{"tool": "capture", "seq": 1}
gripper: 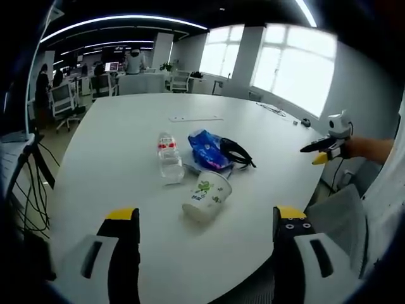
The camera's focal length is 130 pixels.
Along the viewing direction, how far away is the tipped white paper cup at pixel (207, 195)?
It's 0.215m away.
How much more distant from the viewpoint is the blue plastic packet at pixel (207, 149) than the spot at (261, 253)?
0.198m farther.
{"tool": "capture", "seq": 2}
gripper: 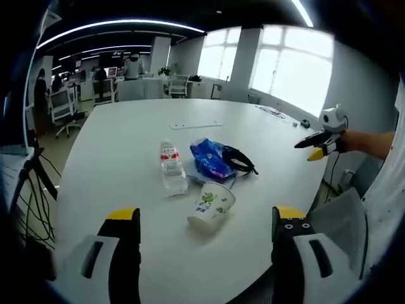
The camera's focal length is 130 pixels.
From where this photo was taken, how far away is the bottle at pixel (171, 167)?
0.289m from the camera.
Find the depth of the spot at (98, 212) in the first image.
I'd estimate 0.174m.
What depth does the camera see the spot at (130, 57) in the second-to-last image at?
Close to 1.763m.
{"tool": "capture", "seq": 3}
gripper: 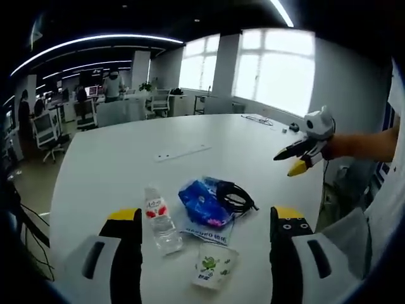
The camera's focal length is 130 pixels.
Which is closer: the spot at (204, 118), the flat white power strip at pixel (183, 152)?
Should be the flat white power strip at pixel (183, 152).
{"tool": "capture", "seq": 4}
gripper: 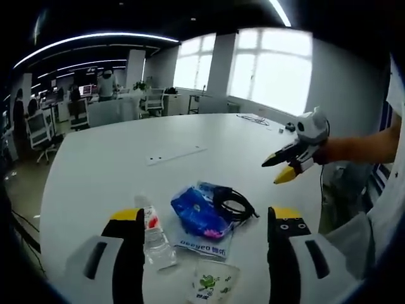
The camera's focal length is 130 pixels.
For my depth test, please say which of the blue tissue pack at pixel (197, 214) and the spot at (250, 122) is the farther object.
Probably the spot at (250, 122).
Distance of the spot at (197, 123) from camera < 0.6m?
No
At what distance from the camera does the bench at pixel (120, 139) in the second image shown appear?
I'd say 0.423m.
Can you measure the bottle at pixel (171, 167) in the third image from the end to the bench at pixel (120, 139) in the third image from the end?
approx 0.287m
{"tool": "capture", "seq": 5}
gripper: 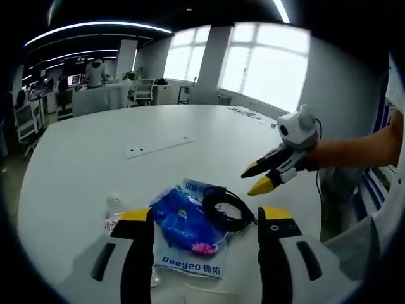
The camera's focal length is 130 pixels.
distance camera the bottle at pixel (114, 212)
The bottle at pixel (114, 212) sits about 0.153m away.
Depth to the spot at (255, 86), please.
The depth is 2.218m.
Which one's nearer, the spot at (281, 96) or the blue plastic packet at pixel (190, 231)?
Looks like the blue plastic packet at pixel (190, 231).
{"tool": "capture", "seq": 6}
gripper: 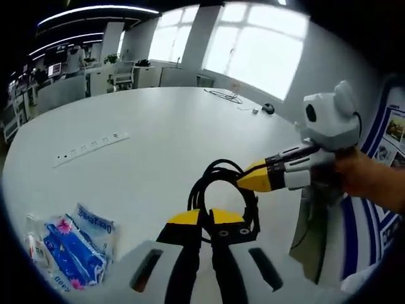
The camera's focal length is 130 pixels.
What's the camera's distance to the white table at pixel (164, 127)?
It's about 0.498m away.
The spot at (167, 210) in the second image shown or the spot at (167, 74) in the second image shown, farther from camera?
The spot at (167, 74) in the second image shown.
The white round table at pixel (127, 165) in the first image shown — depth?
0.297m.
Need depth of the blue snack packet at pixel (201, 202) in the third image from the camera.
0.306m from the camera.
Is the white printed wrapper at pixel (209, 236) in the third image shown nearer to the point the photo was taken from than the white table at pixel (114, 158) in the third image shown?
Yes
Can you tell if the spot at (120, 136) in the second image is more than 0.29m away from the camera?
Yes
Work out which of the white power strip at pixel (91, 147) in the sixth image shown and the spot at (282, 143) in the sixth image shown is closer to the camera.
It looks like the white power strip at pixel (91, 147) in the sixth image shown is nearer.
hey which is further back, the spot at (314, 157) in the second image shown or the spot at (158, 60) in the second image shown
The spot at (158, 60) in the second image shown, I'd say.
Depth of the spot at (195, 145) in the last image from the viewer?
About 0.454m.
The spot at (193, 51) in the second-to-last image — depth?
Maybe 2.925m.
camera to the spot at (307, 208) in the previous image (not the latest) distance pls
The depth is 0.303m.
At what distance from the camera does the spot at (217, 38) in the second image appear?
3.122m or so.
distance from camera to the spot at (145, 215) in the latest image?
0.218m, roughly.
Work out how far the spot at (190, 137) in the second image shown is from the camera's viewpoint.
Roughly 0.525m from the viewpoint.
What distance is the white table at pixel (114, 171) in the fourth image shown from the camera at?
Maybe 0.369m.
